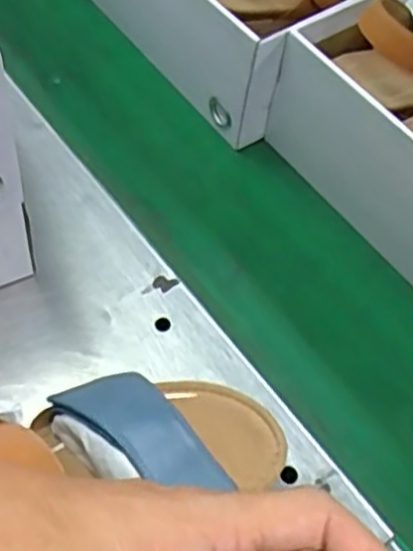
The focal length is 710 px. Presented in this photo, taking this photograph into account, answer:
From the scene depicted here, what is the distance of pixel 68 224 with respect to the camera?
1.637 ft

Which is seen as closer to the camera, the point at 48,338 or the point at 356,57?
the point at 48,338

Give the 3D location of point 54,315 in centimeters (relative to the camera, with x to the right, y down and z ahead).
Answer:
(-9.8, 2.5, 45.6)

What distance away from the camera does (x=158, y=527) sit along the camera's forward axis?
7.65 inches

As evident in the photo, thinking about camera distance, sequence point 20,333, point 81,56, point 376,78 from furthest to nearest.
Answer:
point 81,56 > point 376,78 > point 20,333

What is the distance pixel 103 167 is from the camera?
53.9 cm

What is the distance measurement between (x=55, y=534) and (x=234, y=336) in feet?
0.999

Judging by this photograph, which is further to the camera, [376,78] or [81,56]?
[81,56]

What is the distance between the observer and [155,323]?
455mm

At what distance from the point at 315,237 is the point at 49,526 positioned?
0.380m

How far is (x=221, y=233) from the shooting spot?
0.513m

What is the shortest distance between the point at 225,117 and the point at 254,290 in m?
0.140

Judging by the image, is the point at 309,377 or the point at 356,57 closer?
the point at 309,377

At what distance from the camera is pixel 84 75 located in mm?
581

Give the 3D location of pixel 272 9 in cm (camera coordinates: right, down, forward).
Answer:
(5.1, -20.4, 53.7)

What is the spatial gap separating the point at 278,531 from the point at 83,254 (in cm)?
30.2

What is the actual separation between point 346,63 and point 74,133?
0.695ft

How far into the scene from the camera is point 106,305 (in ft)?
1.512

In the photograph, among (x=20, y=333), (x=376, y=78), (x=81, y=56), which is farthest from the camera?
(x=81, y=56)

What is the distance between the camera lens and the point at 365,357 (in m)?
0.471

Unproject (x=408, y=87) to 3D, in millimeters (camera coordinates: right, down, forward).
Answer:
(140, -131, 501)

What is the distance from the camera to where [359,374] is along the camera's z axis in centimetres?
46.3
